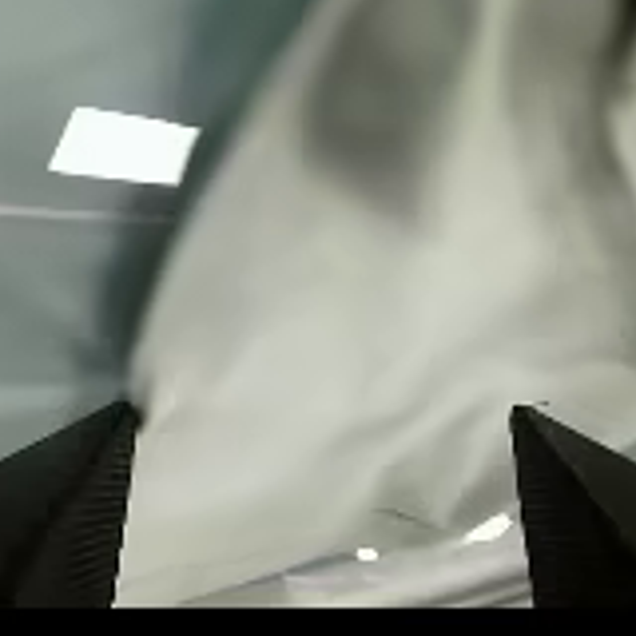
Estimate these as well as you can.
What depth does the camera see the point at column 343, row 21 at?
13 cm, roughly.

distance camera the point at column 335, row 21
That's 13 cm.

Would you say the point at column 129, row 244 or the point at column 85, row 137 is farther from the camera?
It would be the point at column 129, row 244.

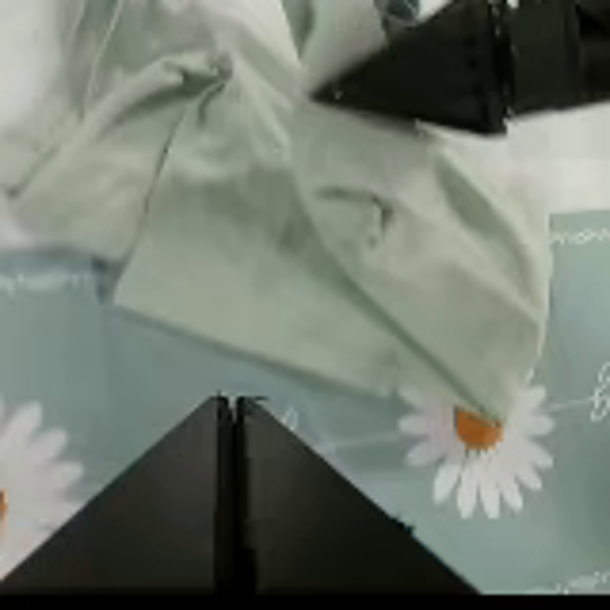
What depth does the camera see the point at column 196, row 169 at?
52 cm, roughly.

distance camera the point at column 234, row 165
That's 53 cm.

